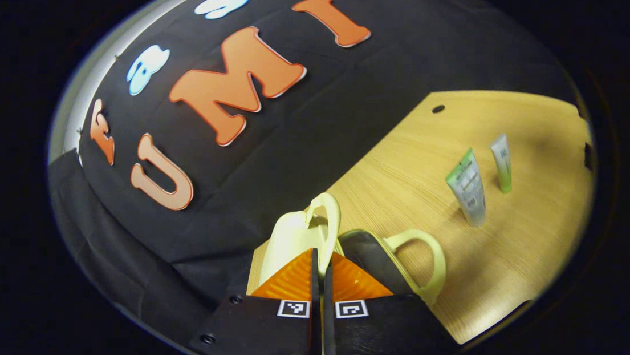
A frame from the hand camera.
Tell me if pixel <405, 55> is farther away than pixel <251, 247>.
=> no
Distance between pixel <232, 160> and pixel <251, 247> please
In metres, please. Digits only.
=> 0.488
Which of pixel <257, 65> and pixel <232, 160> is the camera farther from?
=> pixel <232, 160>
